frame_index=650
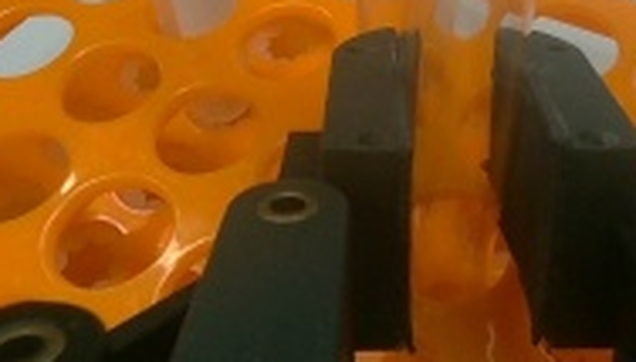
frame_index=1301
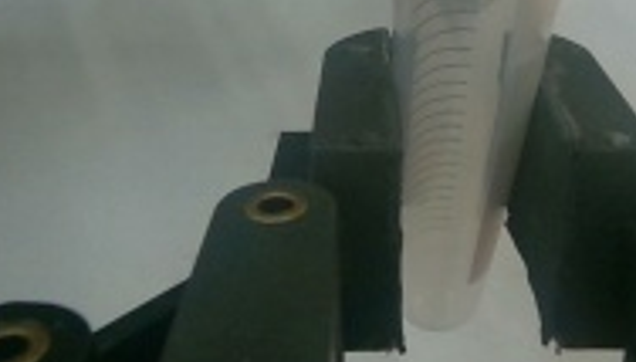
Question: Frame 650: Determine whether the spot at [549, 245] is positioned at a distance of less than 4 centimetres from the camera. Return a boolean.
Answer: false

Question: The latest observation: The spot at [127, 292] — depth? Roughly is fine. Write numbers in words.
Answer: twenty centimetres

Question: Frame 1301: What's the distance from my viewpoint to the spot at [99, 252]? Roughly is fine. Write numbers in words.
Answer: twenty-one centimetres

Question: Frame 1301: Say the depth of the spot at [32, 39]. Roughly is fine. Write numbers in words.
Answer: twenty-seven centimetres

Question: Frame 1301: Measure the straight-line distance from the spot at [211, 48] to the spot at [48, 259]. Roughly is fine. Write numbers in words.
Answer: eight centimetres

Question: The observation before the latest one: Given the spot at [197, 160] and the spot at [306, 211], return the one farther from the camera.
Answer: the spot at [197, 160]

